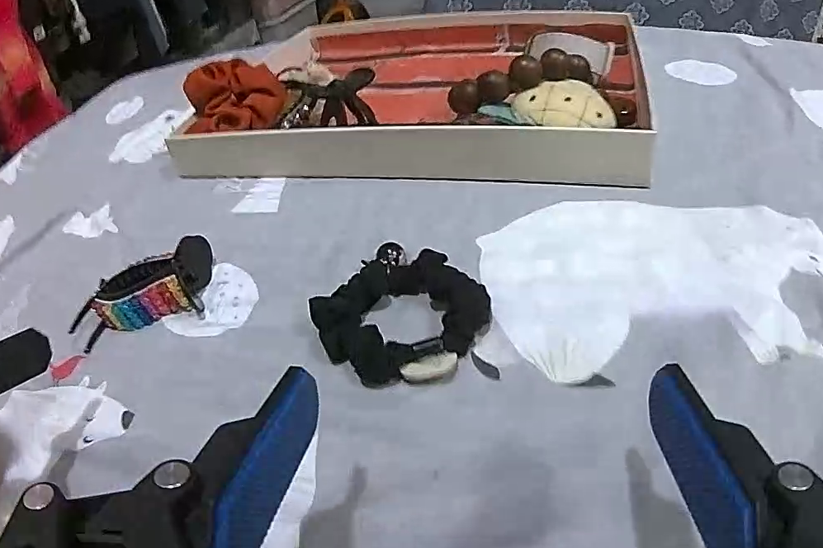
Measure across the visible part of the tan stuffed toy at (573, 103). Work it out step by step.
Physical size ~ 5.5 cm
Opposite edges: (511, 102), (609, 104)
Apparent size = sqrt((609 - 511)**2 + (104 - 102)**2) = 98 px
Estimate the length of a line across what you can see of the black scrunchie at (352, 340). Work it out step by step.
Physical size ~ 6.3 cm
Opposite edges: (336, 363), (462, 272)
Apparent size = sqrt((462 - 336)**2 + (363 - 272)**2) = 155 px
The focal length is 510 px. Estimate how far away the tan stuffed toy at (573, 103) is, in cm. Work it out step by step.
Depth = focal length * physical size / apparent size = 510 * 5.5 / 98 = 28.6 cm
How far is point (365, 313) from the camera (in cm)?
21.2
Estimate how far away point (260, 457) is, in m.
0.079
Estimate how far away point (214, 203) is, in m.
0.303
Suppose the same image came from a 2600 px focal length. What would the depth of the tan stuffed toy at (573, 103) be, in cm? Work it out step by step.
Depth = focal length * physical size / apparent size = 2600 * 5.5 / 98 = 145.9 cm
